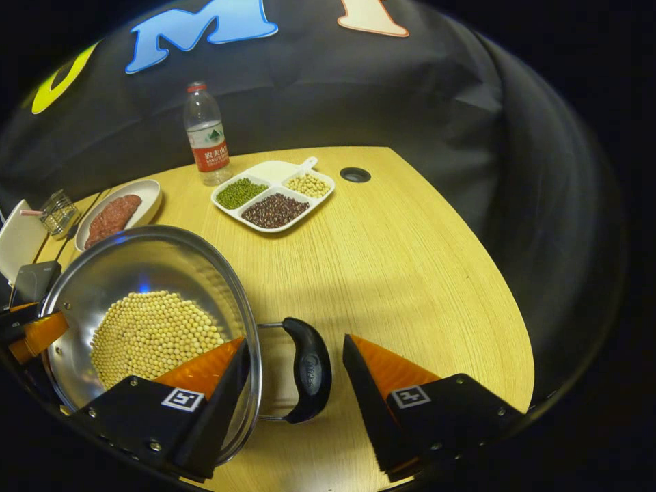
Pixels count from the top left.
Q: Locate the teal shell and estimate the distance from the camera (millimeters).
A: Teal shell not visible.
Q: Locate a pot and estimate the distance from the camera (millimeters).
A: (155, 263), 175 millimeters
